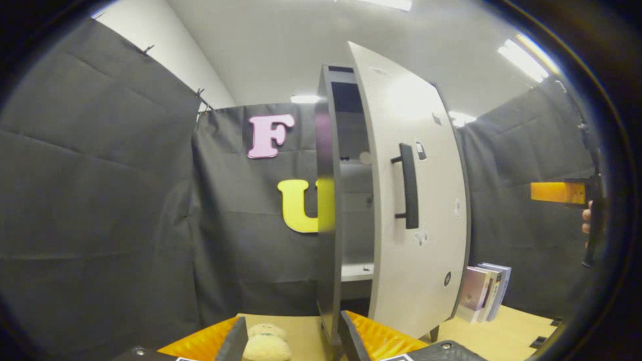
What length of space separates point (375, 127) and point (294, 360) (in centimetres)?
71.7

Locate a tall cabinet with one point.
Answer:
(328, 229)

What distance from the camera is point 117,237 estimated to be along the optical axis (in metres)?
0.472

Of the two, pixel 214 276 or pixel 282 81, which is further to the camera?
pixel 282 81

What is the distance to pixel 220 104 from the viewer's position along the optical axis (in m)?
2.440

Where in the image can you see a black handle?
(408, 186)

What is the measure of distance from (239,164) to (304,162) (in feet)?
1.294

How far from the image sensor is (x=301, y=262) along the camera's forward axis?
3.307 feet

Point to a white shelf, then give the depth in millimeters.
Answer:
(357, 272), 468 millimeters

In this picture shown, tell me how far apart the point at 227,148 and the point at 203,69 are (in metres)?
1.663

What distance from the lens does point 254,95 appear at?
10.039ft

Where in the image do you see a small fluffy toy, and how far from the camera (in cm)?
[266,344], 40.5 cm

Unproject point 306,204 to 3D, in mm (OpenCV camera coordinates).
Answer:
(-79, 147, 1148)

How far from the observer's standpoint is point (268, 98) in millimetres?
3181

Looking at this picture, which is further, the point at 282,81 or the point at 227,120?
the point at 282,81

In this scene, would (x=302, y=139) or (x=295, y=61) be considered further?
(x=295, y=61)

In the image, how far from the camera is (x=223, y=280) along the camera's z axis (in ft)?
2.986

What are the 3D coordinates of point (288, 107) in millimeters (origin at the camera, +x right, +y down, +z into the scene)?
(-217, -604, 1428)

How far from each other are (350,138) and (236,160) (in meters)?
0.717

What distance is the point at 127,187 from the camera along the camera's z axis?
580 millimetres

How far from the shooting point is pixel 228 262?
3.103ft
